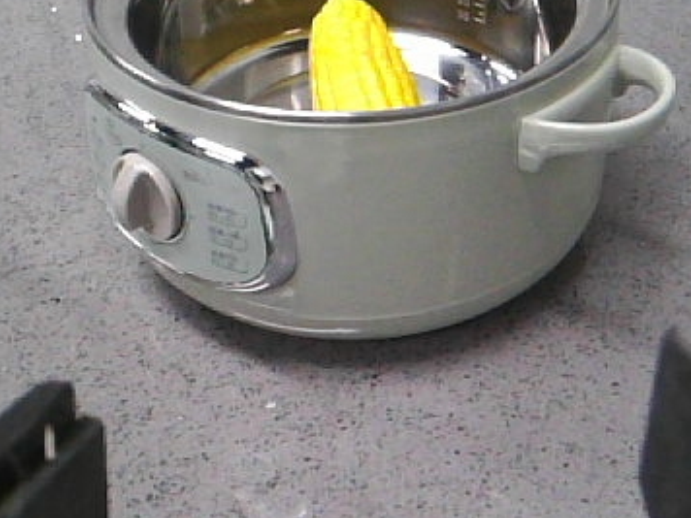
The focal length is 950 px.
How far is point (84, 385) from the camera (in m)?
0.42
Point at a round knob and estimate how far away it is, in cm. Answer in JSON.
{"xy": [146, 202], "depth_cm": 39.1}
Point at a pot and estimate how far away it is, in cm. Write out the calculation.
Pixel: (301, 222)
Edges: (86, 103), (670, 103)
Size in pixels = 670 - 86 = 584 px
Physical size ≈ 23.6 cm
Depth = focal length × physical size / size in pixels = 950 × 23.6 / 584 = 38.4 cm
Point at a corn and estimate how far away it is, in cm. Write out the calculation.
Pixel: (361, 72)
Edges: (311, 53), (398, 49)
Size in pixels = √((398 - 311)² + (53 - 49)²) = 87 px
Physical size ≈ 4.3 cm
Depth = focal length × physical size / size in pixels = 950 × 4.3 / 87 = 47.0 cm
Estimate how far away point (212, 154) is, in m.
0.36
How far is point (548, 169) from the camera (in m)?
0.38
